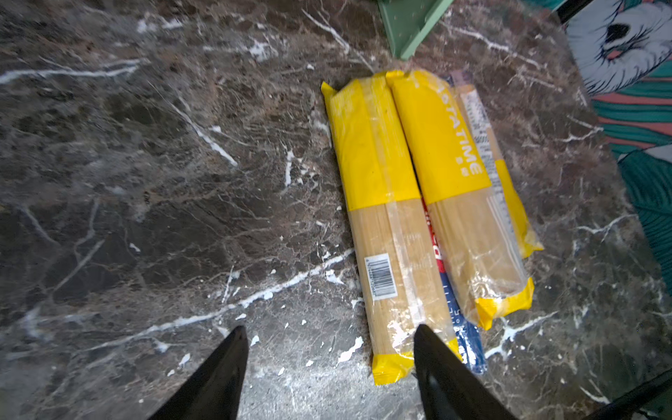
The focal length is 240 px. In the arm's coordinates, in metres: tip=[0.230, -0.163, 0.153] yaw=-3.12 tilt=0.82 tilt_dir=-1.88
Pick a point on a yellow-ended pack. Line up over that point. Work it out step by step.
Yellow-ended pack: pixel (402, 287)
Where the gripper would land: (278, 306)
Gap right in the image ≈ 0.108 m
Gap up in the image ≈ 0.015 m
Image right, in the arm's axes = (cos(yaw), sin(yaw)) = (cos(-3.12), sin(-3.12)) = (-1.000, -0.022)
Image up, in the arm's axes = (-sin(yaw), cos(yaw)) = (0.022, -1.000)
Move = gap right * image right + gap up * image up = 0.108 * (-1.000, -0.022) + 0.015 * (0.022, -1.000) = (-0.108, -0.017) m
Goal = tip + move = (0.230, -0.163) + (-0.108, -0.017) = (0.122, -0.180) m
Length of the move = sqrt((-0.108)^2 + (-0.017)^2) = 0.109 m
Lined up to begin with (within 0.02 m)? 0.109 >= 0.02, so no
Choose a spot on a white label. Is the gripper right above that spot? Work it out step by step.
White label: pixel (379, 267)
Where the gripper would land: (278, 306)
Gap right in the image ≈ 0.088 m
Gap up in the image ≈ 0.032 m
Image right, in the arm's axes = (cos(yaw), sin(yaw)) = (cos(-3.12), sin(-3.12)) = (-1.000, -0.022)
Image up, in the arm's axes = (-sin(yaw), cos(yaw)) = (0.022, -1.000)
Move = gap right * image right + gap up * image up = 0.088 * (-1.000, -0.022) + 0.032 * (0.022, -1.000) = (-0.087, -0.034) m
Goal = tip + move = (0.230, -0.163) + (-0.087, -0.034) = (0.143, -0.197) m
Length of the move = sqrt((-0.087)^2 + (-0.034)^2) = 0.093 m
Lined up (within 0.02 m)? 0.093 >= 0.02, so no
